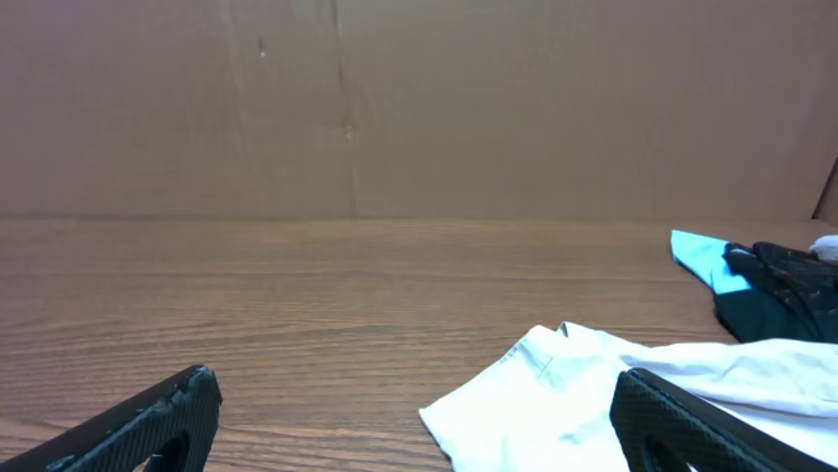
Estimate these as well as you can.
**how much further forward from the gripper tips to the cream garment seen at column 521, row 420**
Approx. 14.7 centimetres.

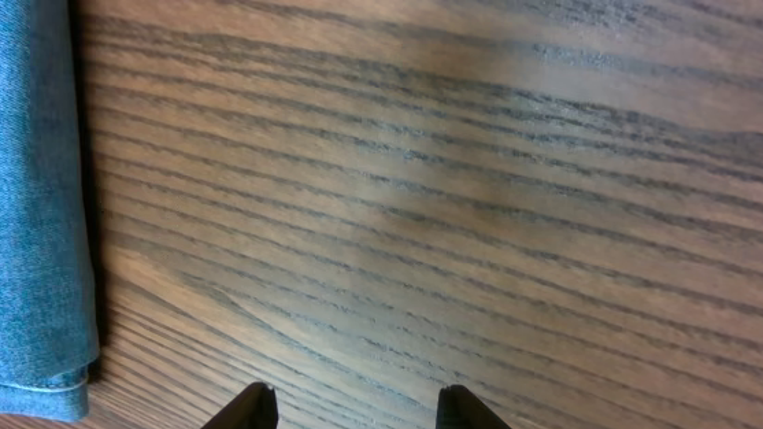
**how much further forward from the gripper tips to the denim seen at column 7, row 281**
Approx. 4.4 centimetres.

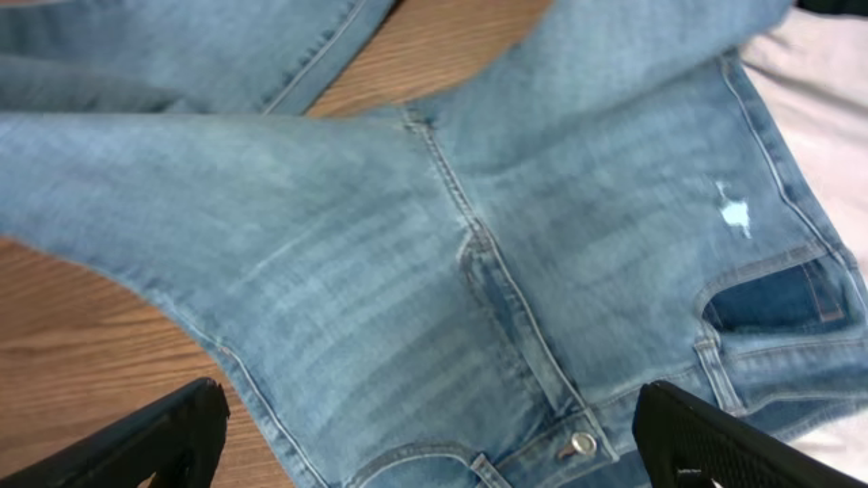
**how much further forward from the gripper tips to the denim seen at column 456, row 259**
Approx. 21.7 centimetres.

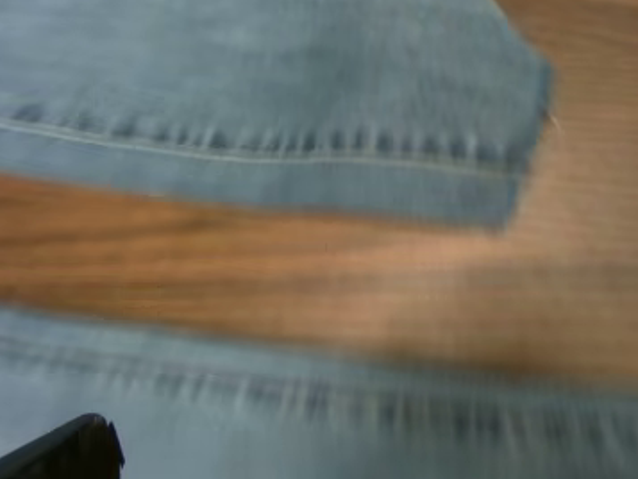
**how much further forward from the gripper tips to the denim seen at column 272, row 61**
Approx. 18.2 centimetres.

